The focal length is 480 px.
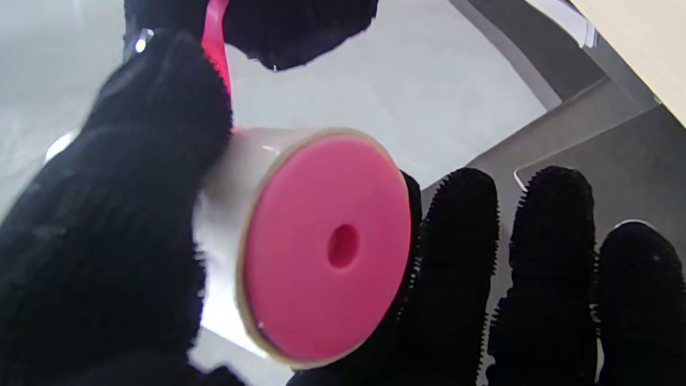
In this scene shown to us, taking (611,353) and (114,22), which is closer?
(611,353)

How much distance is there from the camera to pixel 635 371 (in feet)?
0.308

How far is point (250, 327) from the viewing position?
8.2 cm

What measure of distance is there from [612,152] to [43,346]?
57.0 cm

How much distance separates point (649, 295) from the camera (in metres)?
0.099

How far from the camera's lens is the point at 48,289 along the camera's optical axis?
2.35 inches

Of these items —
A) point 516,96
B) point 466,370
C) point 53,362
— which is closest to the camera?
point 53,362

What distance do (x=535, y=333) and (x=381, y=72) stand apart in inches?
23.87

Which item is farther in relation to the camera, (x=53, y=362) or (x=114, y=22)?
(x=114, y=22)

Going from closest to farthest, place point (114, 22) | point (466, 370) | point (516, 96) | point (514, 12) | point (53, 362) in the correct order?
1. point (53, 362)
2. point (466, 370)
3. point (516, 96)
4. point (514, 12)
5. point (114, 22)

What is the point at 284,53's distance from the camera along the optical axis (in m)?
0.193

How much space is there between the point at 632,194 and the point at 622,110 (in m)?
0.107

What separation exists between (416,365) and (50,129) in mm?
879

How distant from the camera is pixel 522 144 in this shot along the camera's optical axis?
554mm

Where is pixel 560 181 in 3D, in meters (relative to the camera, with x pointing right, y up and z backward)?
(0.053, 0.003, -0.112)

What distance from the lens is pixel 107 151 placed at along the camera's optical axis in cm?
7.1

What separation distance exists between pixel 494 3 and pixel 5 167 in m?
0.800

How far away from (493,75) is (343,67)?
0.216m

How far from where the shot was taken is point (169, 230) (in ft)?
0.224

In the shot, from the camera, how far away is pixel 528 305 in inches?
4.25

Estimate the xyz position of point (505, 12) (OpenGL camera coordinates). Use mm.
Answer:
(233, 256, -662)

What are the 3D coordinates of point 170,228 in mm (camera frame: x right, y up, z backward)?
(-23, -5, -69)

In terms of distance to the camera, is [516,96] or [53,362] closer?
[53,362]
